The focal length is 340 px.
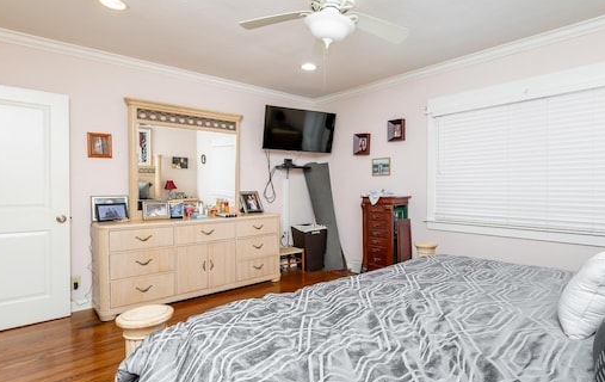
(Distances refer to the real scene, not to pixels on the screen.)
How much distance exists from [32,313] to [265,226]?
225 cm

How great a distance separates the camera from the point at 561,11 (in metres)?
2.42

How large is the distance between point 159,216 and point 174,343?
8.61 feet

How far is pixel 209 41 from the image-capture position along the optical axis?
124 inches

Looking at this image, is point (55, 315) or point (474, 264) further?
point (55, 315)

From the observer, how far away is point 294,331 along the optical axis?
1.32 m

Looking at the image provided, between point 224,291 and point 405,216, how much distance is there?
2.24 metres

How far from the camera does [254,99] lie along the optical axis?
183 inches

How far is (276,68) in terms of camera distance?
384 centimetres

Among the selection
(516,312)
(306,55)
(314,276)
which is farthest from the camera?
(314,276)

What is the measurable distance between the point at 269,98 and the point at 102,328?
328 cm

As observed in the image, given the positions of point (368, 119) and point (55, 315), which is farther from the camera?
point (368, 119)

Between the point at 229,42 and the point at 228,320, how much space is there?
2587mm

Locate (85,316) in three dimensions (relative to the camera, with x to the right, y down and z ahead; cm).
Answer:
(-198, 116, 326)

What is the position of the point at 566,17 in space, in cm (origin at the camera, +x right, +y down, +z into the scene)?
(206, -135, 250)

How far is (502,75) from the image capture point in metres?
3.11

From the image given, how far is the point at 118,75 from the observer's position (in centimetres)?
366

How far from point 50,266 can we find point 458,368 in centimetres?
350

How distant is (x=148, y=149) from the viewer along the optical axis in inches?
148

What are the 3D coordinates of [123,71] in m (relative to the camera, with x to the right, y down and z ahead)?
(-1.82, -1.23, 3.69)

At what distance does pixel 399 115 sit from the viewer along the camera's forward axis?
13.2 feet

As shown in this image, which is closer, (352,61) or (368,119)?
(352,61)

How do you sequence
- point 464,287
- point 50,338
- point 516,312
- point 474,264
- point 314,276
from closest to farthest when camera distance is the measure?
1. point 516,312
2. point 464,287
3. point 474,264
4. point 50,338
5. point 314,276
